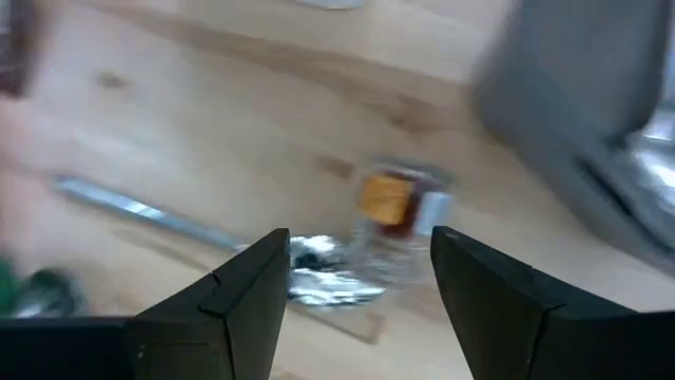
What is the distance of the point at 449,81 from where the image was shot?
0.176m

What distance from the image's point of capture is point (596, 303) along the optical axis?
0.200ft

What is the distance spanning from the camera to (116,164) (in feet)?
0.668

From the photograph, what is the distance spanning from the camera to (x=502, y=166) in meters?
0.174

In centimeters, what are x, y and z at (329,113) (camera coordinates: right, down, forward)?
(-0.3, -4.0, 18.5)

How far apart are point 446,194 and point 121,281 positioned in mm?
196

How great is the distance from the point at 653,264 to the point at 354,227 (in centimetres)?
14.4

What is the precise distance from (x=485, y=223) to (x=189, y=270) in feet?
0.546

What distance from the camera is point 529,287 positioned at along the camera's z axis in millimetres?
66

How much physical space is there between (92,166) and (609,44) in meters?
0.289

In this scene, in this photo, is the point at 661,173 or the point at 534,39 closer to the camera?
the point at 661,173

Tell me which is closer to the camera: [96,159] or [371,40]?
[371,40]

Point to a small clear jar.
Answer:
[399,215]

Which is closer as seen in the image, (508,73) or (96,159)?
(508,73)

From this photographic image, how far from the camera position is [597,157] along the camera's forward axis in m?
0.165

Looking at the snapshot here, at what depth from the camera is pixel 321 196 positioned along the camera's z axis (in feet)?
0.613

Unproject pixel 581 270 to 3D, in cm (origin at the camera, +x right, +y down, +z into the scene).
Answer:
(12.3, 4.1, 17.0)

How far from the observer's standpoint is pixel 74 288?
0.650 ft
